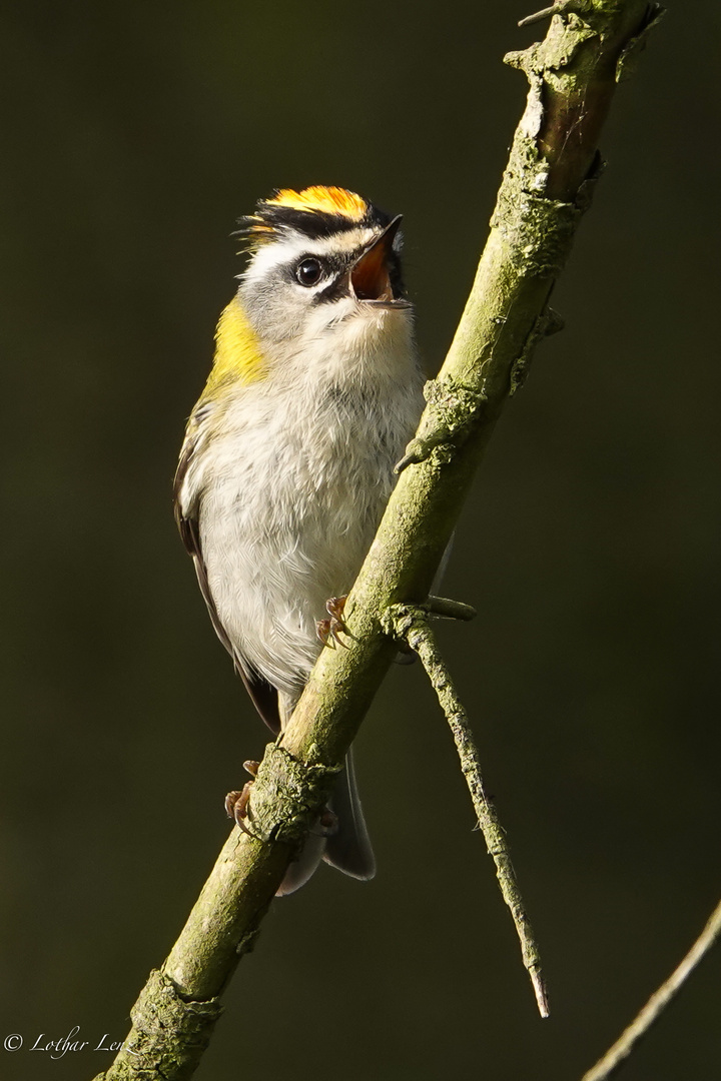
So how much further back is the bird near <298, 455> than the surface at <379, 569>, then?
42 mm
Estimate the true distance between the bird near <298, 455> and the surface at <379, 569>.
45 mm
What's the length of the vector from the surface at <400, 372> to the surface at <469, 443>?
53 mm
